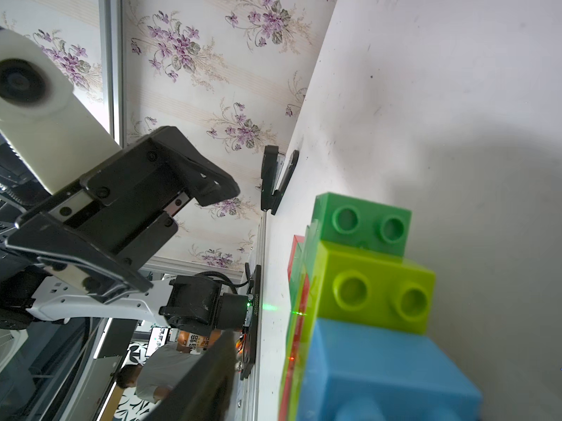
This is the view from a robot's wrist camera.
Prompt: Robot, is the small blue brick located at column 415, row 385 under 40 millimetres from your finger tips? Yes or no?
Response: no

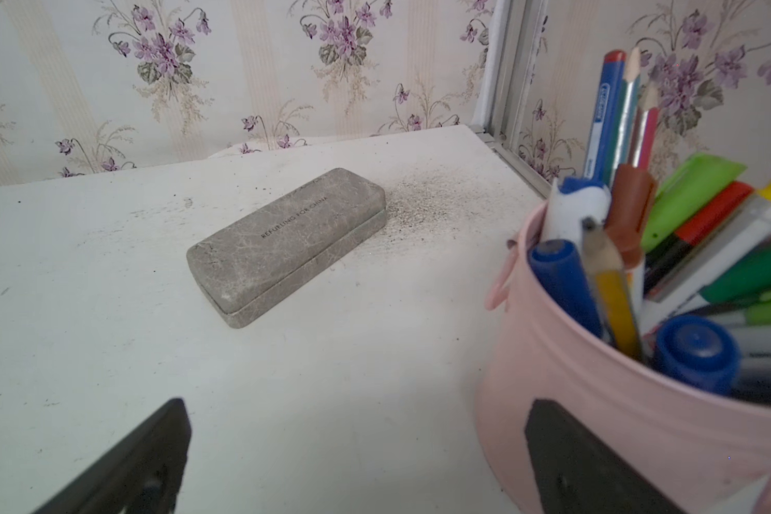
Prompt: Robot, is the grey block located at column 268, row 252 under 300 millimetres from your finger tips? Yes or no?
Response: yes

